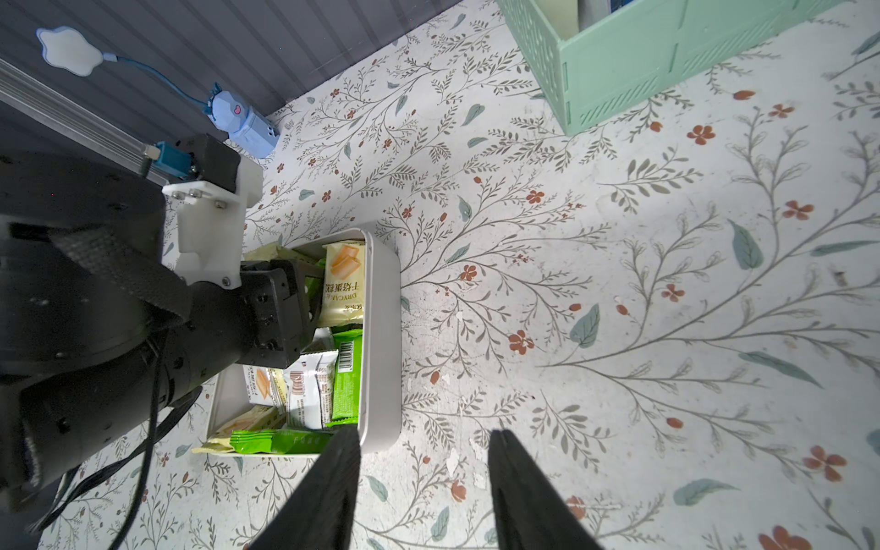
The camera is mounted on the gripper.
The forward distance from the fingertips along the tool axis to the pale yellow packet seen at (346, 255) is 21 cm.
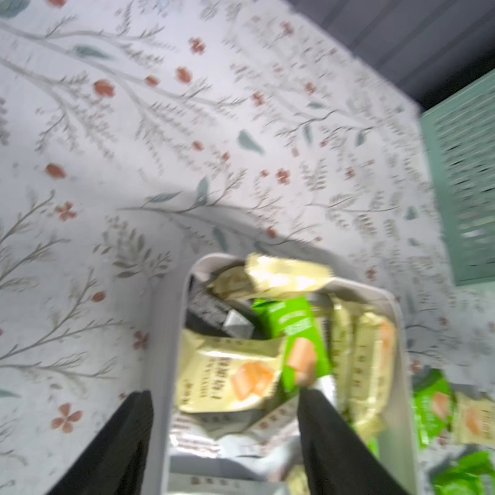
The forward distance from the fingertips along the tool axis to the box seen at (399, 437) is 6 cm.
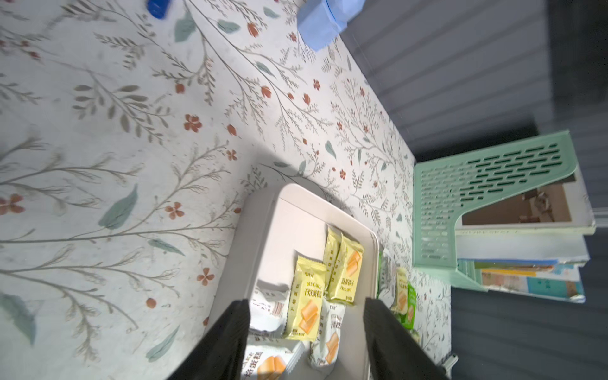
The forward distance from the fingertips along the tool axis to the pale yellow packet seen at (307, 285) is 12 cm.
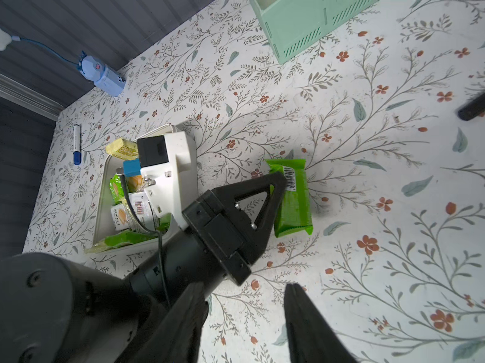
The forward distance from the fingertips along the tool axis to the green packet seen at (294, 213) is 12 cm.
